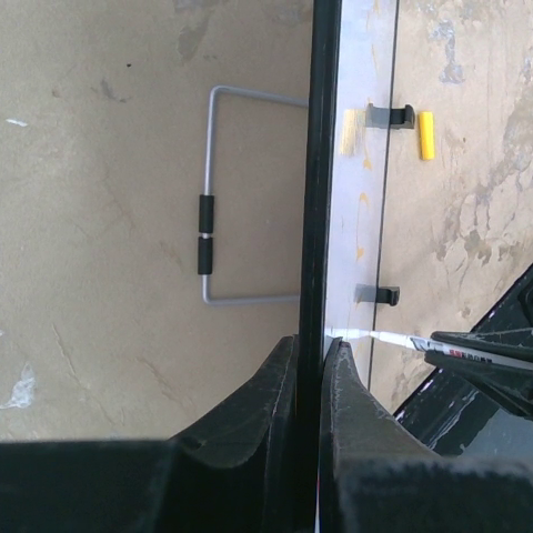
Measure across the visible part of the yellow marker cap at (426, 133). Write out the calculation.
True span ≈ 4.2 cm
Edge pixels: (424, 111), (429, 159)
Apparent span = sqrt((429 - 424)^2 + (159 - 111)^2) = 48 px
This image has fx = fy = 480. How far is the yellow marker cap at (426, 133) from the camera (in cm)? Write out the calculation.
Depth = focal length * true span / apparent span = 480 * 4.2 / 48 = 42.0 cm
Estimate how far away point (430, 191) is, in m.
0.453
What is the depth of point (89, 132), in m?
0.286
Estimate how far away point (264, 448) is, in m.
0.072
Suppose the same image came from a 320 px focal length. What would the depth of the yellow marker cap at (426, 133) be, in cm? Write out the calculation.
Depth = focal length * true span / apparent span = 320 * 4.2 / 48 = 28.0 cm
